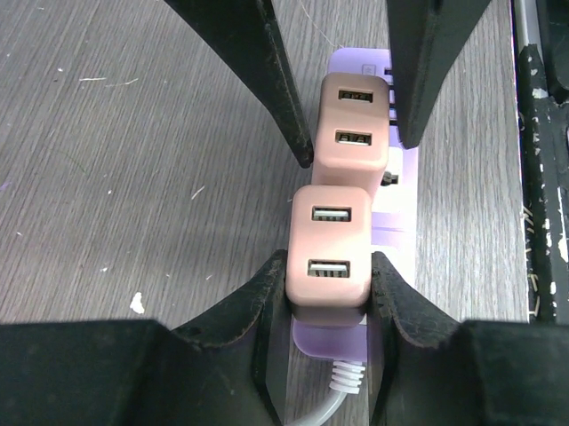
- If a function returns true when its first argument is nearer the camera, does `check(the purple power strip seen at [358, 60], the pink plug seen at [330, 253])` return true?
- no
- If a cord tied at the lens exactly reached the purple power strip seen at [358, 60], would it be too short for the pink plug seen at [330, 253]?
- no
